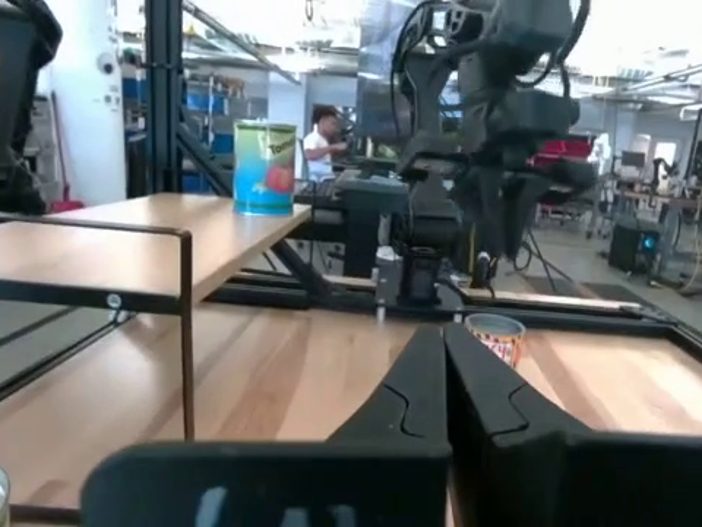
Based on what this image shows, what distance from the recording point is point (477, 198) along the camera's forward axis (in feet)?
1.364

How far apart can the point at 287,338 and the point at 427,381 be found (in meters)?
0.516

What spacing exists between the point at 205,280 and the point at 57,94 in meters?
4.204

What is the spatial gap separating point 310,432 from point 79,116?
408.0cm

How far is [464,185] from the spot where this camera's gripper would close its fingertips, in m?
0.337

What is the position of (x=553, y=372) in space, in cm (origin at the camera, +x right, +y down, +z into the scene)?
(23.4, 12.6, 52.7)

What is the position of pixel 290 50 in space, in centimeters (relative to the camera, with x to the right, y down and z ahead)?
(-50.8, -181.9, 411.2)

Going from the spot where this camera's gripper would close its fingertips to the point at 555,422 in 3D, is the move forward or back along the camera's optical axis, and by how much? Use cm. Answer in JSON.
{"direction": "back", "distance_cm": 4.8}

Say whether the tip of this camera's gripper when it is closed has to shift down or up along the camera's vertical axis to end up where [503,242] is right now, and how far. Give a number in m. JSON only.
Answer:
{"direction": "up", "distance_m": 0.038}

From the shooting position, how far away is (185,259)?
25.1 cm

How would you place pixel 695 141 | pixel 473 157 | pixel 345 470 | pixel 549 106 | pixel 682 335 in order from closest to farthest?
pixel 345 470 → pixel 549 106 → pixel 473 157 → pixel 682 335 → pixel 695 141

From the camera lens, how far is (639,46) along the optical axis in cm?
411.6

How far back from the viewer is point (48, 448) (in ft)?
1.180

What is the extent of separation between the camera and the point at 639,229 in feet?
13.805

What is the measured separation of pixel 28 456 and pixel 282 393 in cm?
19.3

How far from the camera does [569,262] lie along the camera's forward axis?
453.0cm

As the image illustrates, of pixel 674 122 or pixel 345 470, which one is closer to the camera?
pixel 345 470

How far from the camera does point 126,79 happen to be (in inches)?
152.45

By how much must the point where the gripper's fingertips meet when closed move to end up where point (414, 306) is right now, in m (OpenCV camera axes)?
(0.071, 0.041, 0.554)

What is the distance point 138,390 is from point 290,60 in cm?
414.4

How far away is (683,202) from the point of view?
3.974 m

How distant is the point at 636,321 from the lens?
2.181 ft

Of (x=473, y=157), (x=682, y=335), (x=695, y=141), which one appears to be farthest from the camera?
(x=695, y=141)

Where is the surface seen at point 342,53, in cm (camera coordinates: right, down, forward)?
(-5.8, -178.8, 406.4)

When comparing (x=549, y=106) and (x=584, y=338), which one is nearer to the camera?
(x=549, y=106)

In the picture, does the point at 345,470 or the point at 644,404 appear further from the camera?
the point at 644,404

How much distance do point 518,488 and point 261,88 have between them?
4598mm
